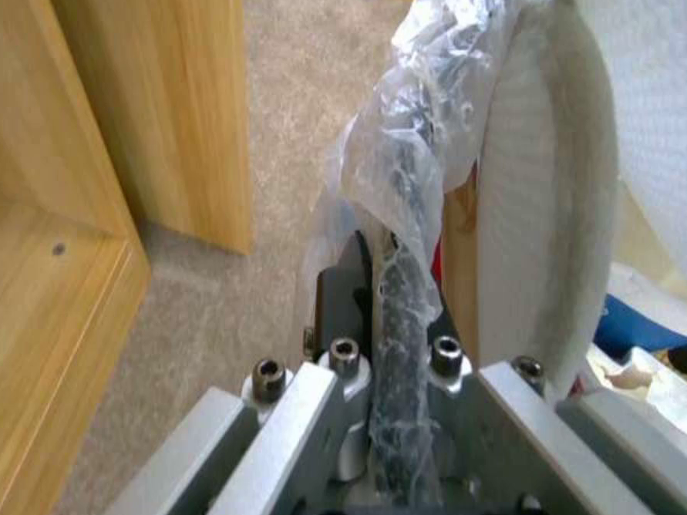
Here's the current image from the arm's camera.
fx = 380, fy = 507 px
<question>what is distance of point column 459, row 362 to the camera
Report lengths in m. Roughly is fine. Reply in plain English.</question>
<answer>I'd say 0.10 m.</answer>
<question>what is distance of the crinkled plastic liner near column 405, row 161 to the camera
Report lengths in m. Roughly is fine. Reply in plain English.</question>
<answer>I'd say 0.11 m.</answer>
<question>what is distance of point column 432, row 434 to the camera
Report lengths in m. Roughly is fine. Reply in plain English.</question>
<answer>I'd say 0.10 m.</answer>
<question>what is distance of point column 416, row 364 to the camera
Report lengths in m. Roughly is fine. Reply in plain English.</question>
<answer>I'd say 0.10 m.</answer>
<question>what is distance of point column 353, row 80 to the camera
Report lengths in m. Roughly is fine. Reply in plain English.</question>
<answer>I'd say 0.83 m.</answer>
